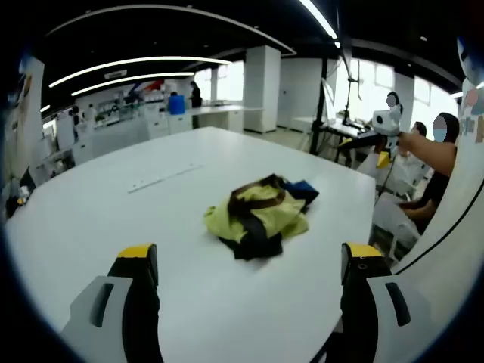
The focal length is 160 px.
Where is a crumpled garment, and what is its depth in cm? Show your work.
Position in the image: (261, 215)
Edge pixels: (244, 185), (282, 240)
Size in pixels = sqrt((282 - 244)**2 + (240 - 185)**2) = 67 px
Actual size ~ 13.2 cm
Distance = focal length * actual size / size in pixels = 160 * 13.2 / 67 = 31.5 cm
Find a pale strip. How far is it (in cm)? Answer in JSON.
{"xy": [162, 178], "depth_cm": 47.3}
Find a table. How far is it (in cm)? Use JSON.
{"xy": [113, 219], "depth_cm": 29.2}
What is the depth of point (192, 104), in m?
3.98
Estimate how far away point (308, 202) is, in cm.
37.4
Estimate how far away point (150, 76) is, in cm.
445.5
